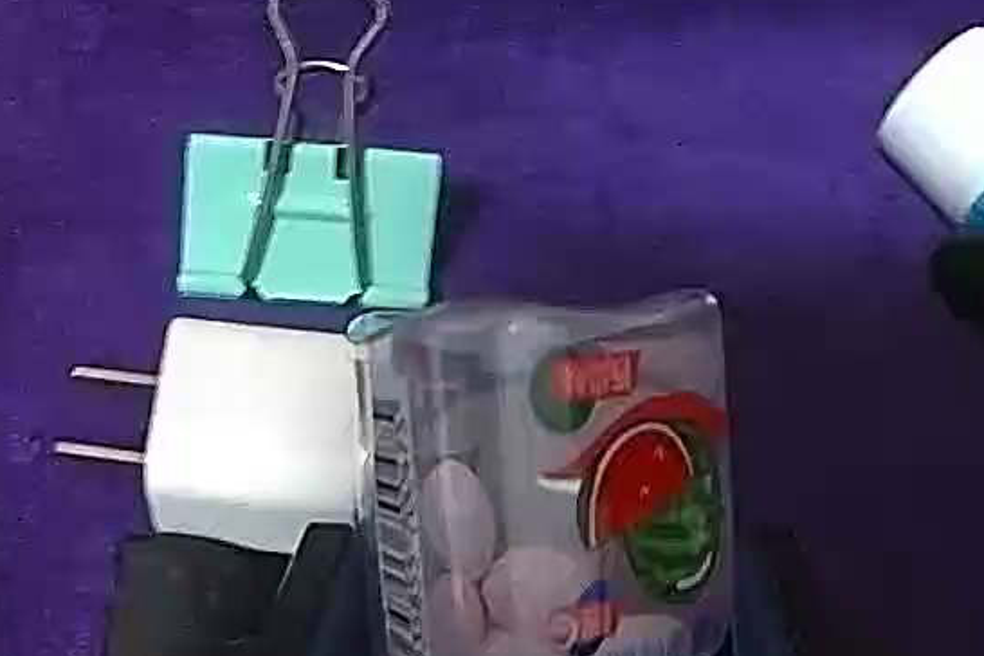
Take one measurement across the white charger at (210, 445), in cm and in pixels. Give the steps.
True size: about 3.0 cm
Edge pixels: (200, 537), (224, 322)
Apparent size = sqrt((224 - 200)^2 + (537 - 322)^2) = 216 px
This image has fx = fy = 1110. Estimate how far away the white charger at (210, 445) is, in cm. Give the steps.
Distance from the camera = focal length * true size / apparent size = 1110 * 3.0 / 216 = 15.4 cm
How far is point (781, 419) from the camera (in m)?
0.19
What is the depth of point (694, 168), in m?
0.22
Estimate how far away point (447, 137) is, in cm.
21.1
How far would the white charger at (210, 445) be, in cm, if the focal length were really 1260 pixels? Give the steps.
Distance from the camera = focal length * true size / apparent size = 1260 * 3.0 / 216 = 17.5 cm
